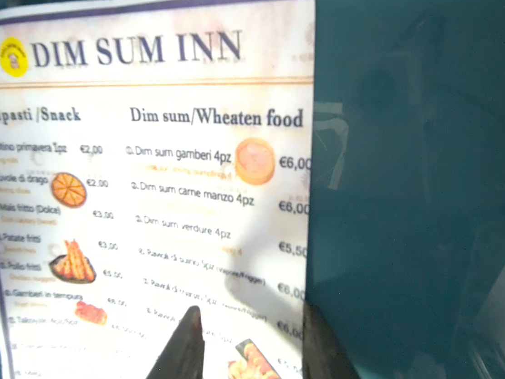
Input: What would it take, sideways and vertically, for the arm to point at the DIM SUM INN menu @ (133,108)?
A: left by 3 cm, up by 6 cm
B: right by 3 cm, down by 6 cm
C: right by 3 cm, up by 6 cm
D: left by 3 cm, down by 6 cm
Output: A: left by 3 cm, up by 6 cm
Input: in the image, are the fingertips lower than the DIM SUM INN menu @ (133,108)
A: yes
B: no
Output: A: yes
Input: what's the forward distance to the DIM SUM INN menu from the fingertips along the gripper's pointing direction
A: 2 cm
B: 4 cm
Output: A: 2 cm
